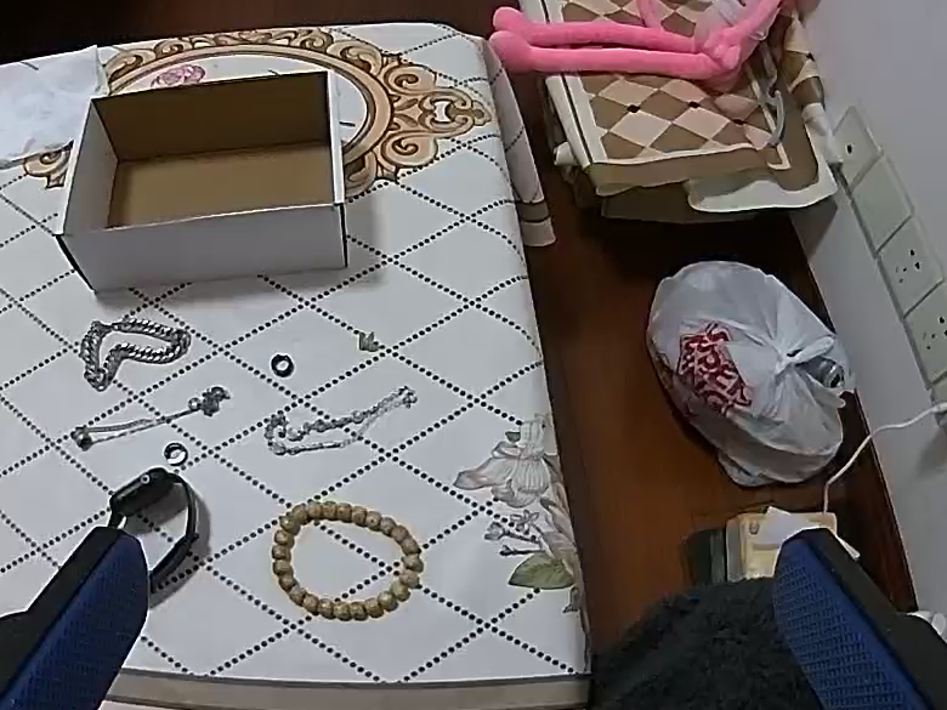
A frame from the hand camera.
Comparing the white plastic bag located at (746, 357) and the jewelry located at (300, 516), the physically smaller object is the jewelry.
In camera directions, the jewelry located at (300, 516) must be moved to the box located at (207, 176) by 0.096 meters to the left, 0.217 meters up and 0.114 meters forward.
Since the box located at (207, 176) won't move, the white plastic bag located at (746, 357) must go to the left in the image to meet it.
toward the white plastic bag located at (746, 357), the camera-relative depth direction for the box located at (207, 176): farther
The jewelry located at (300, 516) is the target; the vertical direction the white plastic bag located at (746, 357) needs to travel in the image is down.
